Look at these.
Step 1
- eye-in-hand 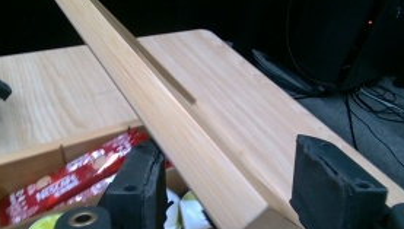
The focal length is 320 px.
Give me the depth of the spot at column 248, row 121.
In this image, the depth of the spot at column 248, row 121 is roughly 49.3cm.

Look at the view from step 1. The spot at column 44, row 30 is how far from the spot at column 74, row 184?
The distance from the spot at column 74, row 184 to the spot at column 44, row 30 is 100.9cm.

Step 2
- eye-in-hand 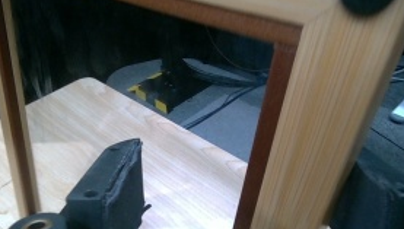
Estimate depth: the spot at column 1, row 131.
Seen from the camera, the spot at column 1, row 131 lies at a depth of 50.0cm.

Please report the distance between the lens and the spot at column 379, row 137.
Looking through the camera, the spot at column 379, row 137 is about 133.2cm away.

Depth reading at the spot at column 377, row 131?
The spot at column 377, row 131 sits 136.1cm from the camera.

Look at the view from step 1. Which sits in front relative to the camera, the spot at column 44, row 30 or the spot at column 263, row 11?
Between the spot at column 44, row 30 and the spot at column 263, row 11, the lens is nearest to the spot at column 44, row 30.

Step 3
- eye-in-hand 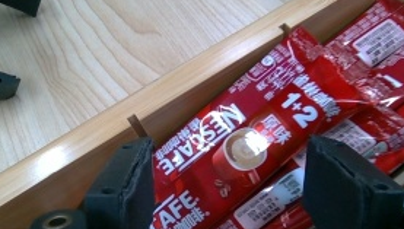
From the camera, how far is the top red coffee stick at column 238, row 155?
The scene depth at the top red coffee stick at column 238, row 155 is 10.9cm.

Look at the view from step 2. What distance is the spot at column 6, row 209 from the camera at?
The z-distance from the camera to the spot at column 6, row 209 is 37.6cm.

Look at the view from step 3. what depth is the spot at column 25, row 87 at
The range from the camera to the spot at column 25, row 87 is 21.9cm.

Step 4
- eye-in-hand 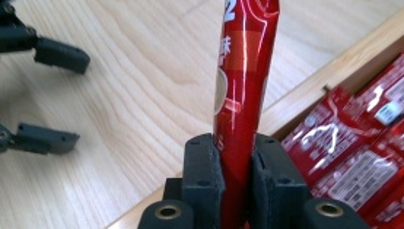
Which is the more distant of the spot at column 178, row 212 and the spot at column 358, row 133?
Of the spot at column 178, row 212 and the spot at column 358, row 133, the more distant from the viewpoint is the spot at column 358, row 133.

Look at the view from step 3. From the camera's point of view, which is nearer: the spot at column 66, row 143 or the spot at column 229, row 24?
Comparing the spot at column 66, row 143 with the spot at column 229, row 24, the nearer to the camera is the spot at column 66, row 143.

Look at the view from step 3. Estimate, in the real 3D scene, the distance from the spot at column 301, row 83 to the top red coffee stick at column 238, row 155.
distance from the spot at column 301, row 83 to the top red coffee stick at column 238, row 155 is roughly 3.4cm

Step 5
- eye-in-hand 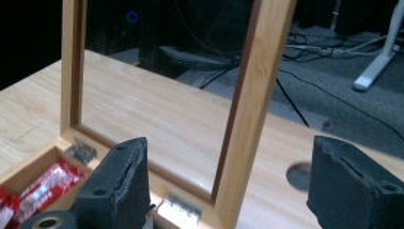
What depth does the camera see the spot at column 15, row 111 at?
The spot at column 15, row 111 sits 53.4cm from the camera.

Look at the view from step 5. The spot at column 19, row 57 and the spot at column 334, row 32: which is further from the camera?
For the spot at column 19, row 57 versus the spot at column 334, row 32, the deeper object is the spot at column 334, row 32.

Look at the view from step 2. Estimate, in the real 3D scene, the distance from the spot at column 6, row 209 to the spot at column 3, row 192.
Between the spot at column 6, row 209 and the spot at column 3, row 192, the distance is 3.3cm.

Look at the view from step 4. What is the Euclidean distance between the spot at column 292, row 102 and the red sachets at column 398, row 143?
The 3D distance between the spot at column 292, row 102 and the red sachets at column 398, row 143 comes to 5.3cm.

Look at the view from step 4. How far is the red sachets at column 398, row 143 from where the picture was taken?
Seen from the camera, the red sachets at column 398, row 143 lie at a depth of 14.4cm.

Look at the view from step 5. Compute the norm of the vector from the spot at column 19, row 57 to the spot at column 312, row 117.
The 3D distance between the spot at column 19, row 57 and the spot at column 312, row 117 comes to 120.0cm.

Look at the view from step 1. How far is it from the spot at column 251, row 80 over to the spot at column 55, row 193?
The distance from the spot at column 251, row 80 to the spot at column 55, row 193 is 40.1cm.

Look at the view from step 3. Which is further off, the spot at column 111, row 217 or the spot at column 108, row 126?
Comparing how far the spot at column 111, row 217 and the spot at column 108, row 126 are from the camera, the farther is the spot at column 108, row 126.

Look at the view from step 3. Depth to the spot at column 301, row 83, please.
The spot at column 301, row 83 is at a depth of 11.3cm.

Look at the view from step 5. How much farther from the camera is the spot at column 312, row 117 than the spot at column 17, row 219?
Relative to the spot at column 17, row 219, the spot at column 312, row 117 is further back by 115.7cm.

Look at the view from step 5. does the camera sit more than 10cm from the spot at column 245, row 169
Yes.

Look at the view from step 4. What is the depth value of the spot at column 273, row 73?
Measured from the camera, the spot at column 273, row 73 is 24.5cm away.

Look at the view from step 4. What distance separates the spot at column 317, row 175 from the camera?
The depth of the spot at column 317, row 175 is 13.0cm.

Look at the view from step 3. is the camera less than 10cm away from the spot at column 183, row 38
No.

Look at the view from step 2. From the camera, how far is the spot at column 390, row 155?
The picture puts the spot at column 390, row 155 at a depth of 124.9cm.

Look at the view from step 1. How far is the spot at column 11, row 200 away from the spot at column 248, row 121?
Taking depth into account, the spot at column 11, row 200 and the spot at column 248, row 121 are 32.9cm apart.

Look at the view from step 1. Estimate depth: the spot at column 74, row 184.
The range from the camera to the spot at column 74, row 184 is 28.5cm.

